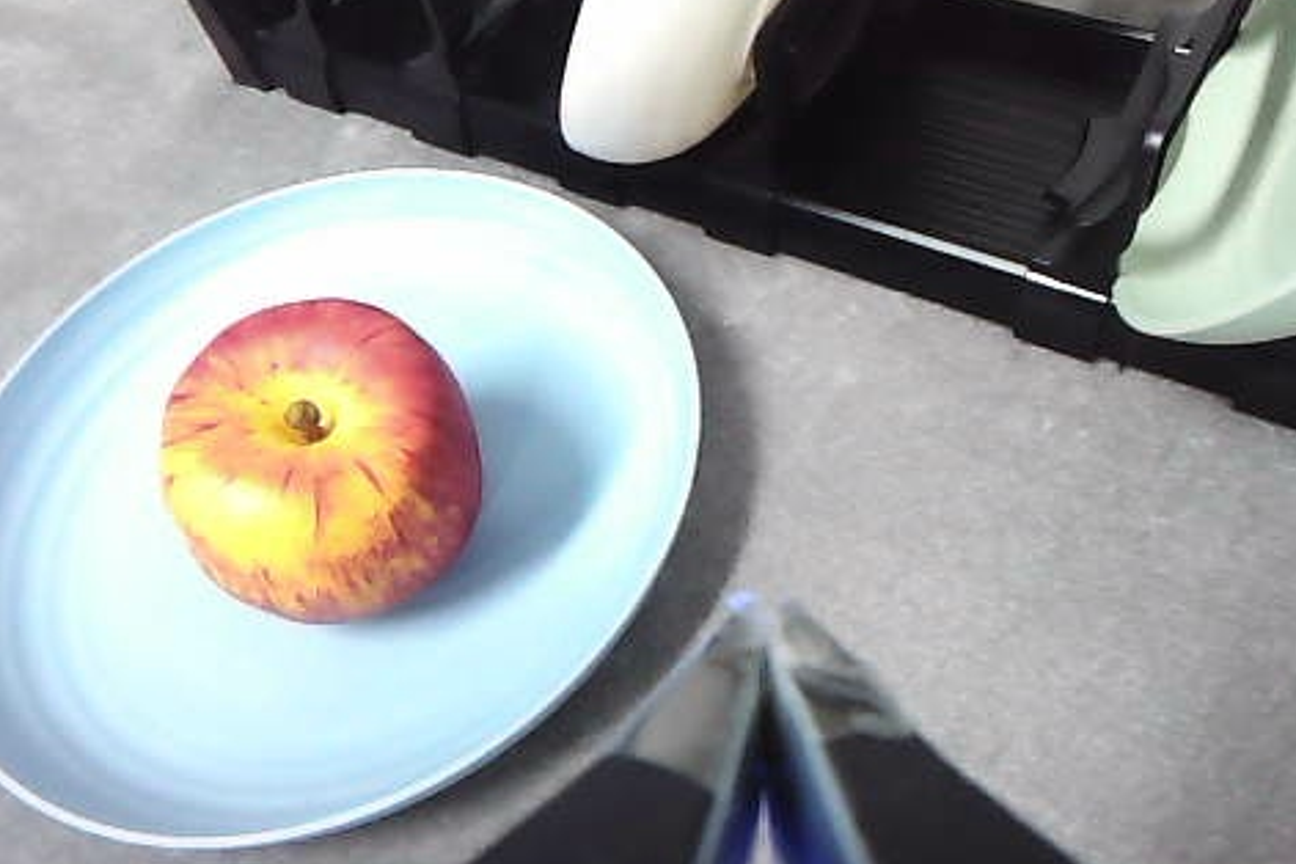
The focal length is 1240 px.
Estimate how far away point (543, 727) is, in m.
0.30
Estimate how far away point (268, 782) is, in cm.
29.0
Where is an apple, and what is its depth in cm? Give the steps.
Position in the image: (320, 466)
Opposite edges: (249, 316), (392, 604)
Apparent size = √((392 - 249)² + (604 - 316)²) = 322 px
True size ≈ 7.3 cm
Distance = focal length · true size / apparent size = 1240 · 7.3 / 322 = 28.1 cm
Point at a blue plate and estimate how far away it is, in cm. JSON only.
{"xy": [144, 705], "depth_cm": 30.7}
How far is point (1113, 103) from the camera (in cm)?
39.0
